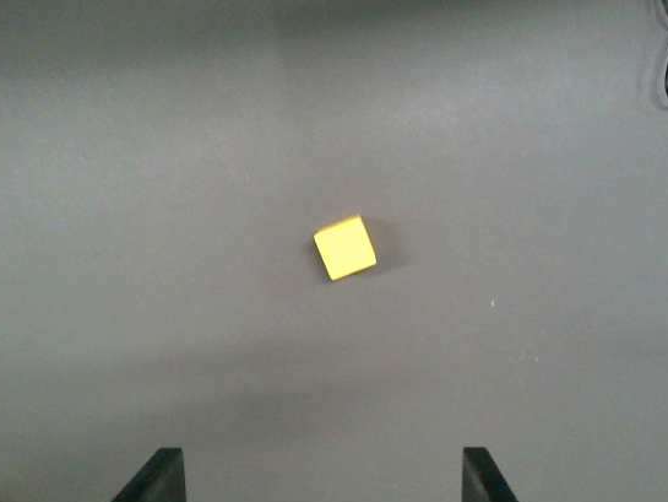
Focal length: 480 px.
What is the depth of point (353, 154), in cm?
51.6
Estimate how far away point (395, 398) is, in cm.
57.6
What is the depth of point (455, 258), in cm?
53.6
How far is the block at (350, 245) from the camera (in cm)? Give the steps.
Physical size ≈ 5.3 cm
Endpoints: (321, 257), (369, 238)
Size in pixels = √((369 - 321)² + (257 - 238)²) = 52 px
Distance from the camera = focal length · physical size / size in pixels = 480 · 5.3 / 52 = 48.9 cm
